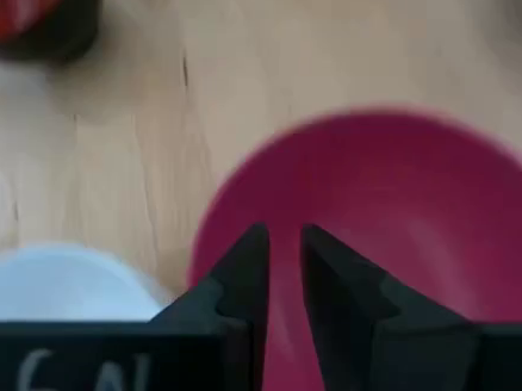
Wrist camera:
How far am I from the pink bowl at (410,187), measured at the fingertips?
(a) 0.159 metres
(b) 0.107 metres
b
